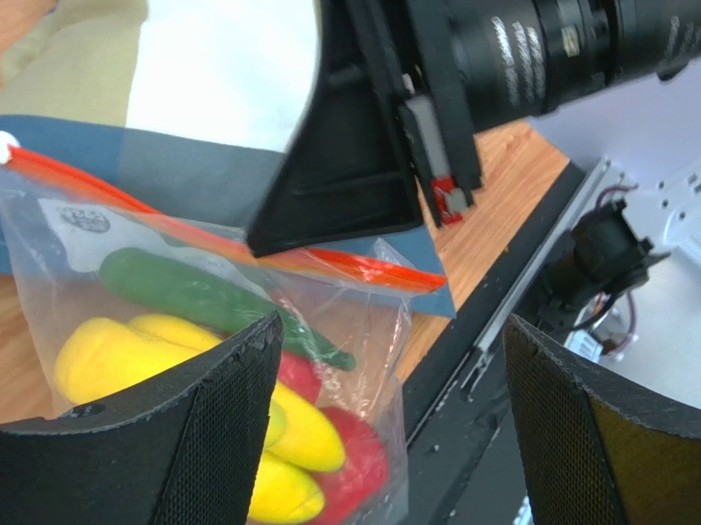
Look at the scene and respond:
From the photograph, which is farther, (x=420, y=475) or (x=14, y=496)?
(x=420, y=475)

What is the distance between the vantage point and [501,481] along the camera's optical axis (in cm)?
42.7

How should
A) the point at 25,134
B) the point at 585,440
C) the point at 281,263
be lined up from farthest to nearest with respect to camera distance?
the point at 25,134, the point at 281,263, the point at 585,440

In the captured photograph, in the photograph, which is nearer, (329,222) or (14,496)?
(14,496)

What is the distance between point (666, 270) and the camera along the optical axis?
65.4cm

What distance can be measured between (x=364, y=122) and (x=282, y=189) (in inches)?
1.73

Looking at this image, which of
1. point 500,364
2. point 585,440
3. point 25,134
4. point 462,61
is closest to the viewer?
point 585,440

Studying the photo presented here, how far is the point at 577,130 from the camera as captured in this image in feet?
2.427

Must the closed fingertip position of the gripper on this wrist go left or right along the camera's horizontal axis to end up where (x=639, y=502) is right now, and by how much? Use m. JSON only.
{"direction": "right", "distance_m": 0.028}

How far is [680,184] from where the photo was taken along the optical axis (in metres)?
0.406

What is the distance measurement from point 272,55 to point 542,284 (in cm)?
38.9

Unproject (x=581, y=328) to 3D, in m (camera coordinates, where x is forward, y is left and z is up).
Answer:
(0.541, -0.276, -0.079)

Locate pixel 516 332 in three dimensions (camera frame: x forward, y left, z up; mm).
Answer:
(132, -48, -20)

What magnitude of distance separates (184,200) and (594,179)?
0.617 meters

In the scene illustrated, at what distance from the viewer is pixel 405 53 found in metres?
0.163

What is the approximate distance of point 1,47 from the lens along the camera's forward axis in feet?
1.657

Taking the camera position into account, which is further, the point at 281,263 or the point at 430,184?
the point at 281,263

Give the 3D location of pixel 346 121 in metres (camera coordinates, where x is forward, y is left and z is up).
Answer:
(0.181, 0.001, 0.054)

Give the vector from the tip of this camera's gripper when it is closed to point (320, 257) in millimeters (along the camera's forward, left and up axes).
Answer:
(75, 27, 23)

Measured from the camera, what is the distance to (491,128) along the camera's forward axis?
0.586 ft

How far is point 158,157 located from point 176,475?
291 millimetres

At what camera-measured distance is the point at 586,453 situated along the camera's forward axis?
0.269 ft

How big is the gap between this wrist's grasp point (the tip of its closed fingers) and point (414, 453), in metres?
0.315

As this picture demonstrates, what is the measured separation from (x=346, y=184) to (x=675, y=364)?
58.6 cm

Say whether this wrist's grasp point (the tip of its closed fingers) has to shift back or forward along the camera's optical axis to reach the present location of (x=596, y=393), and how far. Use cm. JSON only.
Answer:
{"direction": "back", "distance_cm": 6.5}

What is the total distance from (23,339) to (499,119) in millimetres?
386

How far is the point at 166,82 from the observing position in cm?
34.6
